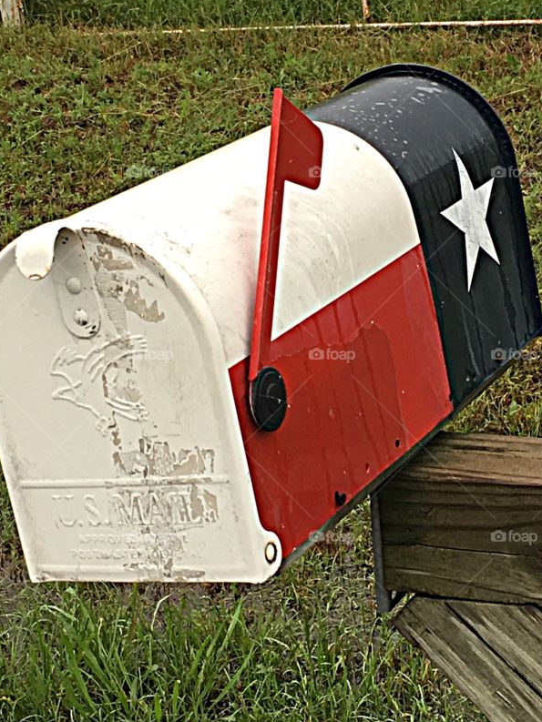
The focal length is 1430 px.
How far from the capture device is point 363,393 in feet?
4.49

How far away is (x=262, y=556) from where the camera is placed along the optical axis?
122cm

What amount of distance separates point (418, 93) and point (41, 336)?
1.94 feet

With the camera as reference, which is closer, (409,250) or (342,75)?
(409,250)

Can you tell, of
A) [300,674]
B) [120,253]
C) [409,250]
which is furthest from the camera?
[300,674]

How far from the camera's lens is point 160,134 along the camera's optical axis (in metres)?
5.11

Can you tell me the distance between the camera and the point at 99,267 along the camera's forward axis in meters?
1.20

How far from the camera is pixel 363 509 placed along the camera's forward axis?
11.9ft

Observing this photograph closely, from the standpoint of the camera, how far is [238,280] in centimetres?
124

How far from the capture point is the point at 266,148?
4.73 feet

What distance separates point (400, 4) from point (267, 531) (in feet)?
16.0

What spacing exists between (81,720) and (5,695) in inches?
8.4

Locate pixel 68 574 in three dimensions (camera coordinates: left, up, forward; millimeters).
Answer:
(187, -198, 1342)

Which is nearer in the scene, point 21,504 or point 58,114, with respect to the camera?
point 21,504

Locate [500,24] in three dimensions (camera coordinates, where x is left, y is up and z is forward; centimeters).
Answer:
(-89, 131, 551)

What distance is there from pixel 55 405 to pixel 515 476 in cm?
46

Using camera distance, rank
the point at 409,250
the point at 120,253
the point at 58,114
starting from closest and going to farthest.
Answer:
1. the point at 120,253
2. the point at 409,250
3. the point at 58,114

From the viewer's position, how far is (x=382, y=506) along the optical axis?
151 centimetres

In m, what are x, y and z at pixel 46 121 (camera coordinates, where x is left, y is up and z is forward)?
(0.83, 0.88, 5.29)

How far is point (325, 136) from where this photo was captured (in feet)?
4.80

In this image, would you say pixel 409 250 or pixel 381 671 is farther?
pixel 381 671

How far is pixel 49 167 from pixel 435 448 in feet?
12.2

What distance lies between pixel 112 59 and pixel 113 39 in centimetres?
17
